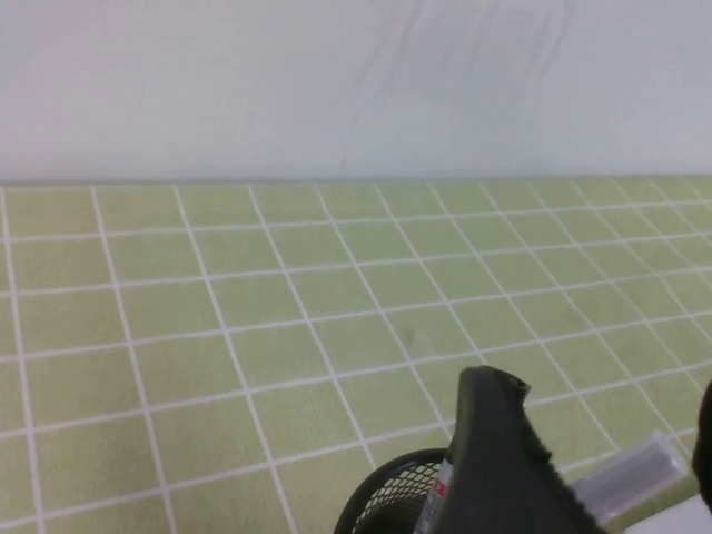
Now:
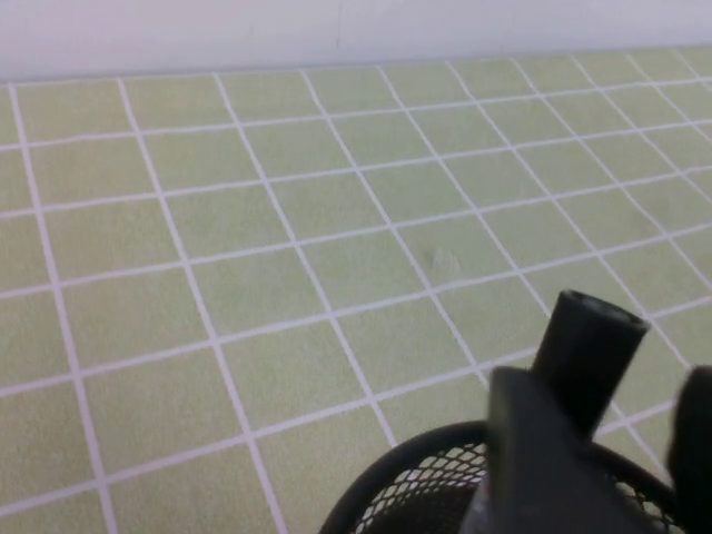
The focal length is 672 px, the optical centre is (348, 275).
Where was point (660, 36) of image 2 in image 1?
[601, 168]
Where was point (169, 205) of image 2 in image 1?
[213, 286]
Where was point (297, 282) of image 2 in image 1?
[308, 350]
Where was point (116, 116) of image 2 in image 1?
[172, 214]
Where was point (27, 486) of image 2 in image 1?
[111, 489]
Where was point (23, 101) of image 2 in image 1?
[102, 200]
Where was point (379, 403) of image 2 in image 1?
[369, 445]
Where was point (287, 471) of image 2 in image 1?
[299, 490]
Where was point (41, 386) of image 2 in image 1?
[120, 417]
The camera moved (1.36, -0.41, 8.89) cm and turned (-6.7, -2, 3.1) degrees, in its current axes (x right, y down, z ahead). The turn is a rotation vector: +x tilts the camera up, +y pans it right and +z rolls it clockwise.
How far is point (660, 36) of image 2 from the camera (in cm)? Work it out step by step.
Match in image 1: (601, 168)
Lens distortion: small
Without the rotation = (601, 168) rotated by (6.7, 2, -3.1) degrees = (627, 68)
Shift in x = 627 - 660 = -33 px
Pixels from centre = 627 - 348 = 279 px
Depth = (focal length * move right - pixels from centre * move ahead) / shift = (672 * 1.36 - 279 * 8.89) / (-33) = (913.92 - 2480.31) / (-33) = -1566.39 / (-33) = 47.5 cm
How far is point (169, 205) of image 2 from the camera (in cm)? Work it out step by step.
Match in image 1: (213, 286)
Lens distortion: small
Without the rotation = (213, 286) rotated by (6.7, 2, -3.1) degrees = (235, 214)
Shift in x = 235 - 169 = 66 px
Pixels from centre = 235 - 348 = -113 px
Depth = (focal length * move right - pixels from centre * move ahead) / shift = (672 * 1.36 - (-113) * 8.89) / 66 = (913.92 - (-1004.57)) / 66 = 1918.49 / 66 = 29.1 cm
